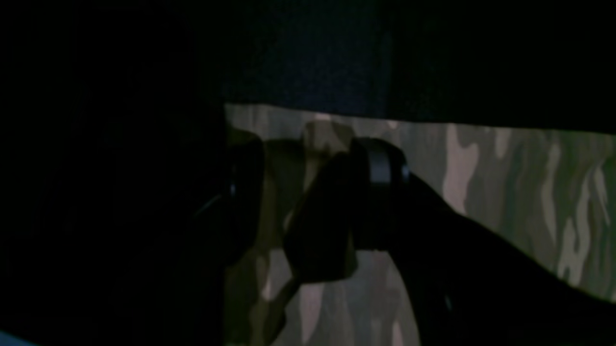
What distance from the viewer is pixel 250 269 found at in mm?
103

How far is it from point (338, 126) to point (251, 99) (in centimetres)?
3.8

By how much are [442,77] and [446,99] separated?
0.44 inches

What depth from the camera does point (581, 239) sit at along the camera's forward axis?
6.01 inches

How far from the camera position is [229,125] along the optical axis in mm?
104

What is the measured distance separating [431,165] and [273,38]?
0.307ft

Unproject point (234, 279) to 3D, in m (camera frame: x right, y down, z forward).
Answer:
(-0.031, 0.040, 0.101)

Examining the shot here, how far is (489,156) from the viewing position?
135mm

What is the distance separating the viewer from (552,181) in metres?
0.145

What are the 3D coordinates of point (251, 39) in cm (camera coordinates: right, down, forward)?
(-2.6, -5.7, 10.9)

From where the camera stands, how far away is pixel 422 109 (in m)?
0.127

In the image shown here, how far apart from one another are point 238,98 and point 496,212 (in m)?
0.140

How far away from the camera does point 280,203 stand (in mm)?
106

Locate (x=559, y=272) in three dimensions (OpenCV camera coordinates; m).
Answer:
(0.142, 0.056, 0.149)

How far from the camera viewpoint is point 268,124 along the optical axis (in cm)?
10.5

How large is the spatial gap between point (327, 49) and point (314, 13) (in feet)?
0.054

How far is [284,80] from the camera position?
0.110m

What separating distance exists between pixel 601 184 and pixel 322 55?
186mm

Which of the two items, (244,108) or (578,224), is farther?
(578,224)
